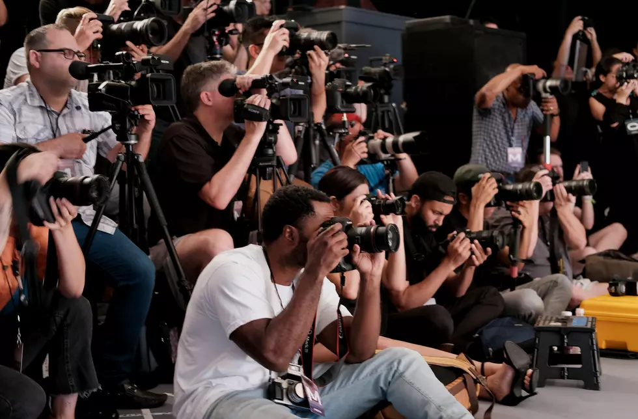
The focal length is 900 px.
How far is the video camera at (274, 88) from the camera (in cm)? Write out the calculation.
Edge pixels: (219, 93), (308, 94)
Physical size ≈ 33.6 cm
Size in the image = √((308 − 219)² + (94 − 93)²) = 89 px
Depth = focal length × physical size ÷ size in the image = 900 × 33.6 ÷ 89 = 339.8 cm
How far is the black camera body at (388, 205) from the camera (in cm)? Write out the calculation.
Edge pixels: (365, 198), (405, 201)
Physical size ≈ 14.1 cm
Size in the image = √((405 − 365)² + (201 − 198)²) = 40 px
Depth = focal length × physical size ÷ size in the image = 900 × 14.1 ÷ 40 = 317.2 cm
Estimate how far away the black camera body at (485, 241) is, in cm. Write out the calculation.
Edge pixels: (465, 236), (505, 236)
Physical size ≈ 16.1 cm
Size in the image = 505 − 465 = 40 px
Depth = focal length × physical size ÷ size in the image = 900 × 16.1 ÷ 40 = 362.3 cm
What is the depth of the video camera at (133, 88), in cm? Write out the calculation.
Edge pixels: (70, 74), (170, 66)
Physical size ≈ 33.1 cm
Size in the image = √((170 − 70)² + (74 − 66)²) = 100 px
Depth = focal length × physical size ÷ size in the image = 900 × 33.1 ÷ 100 = 297.9 cm
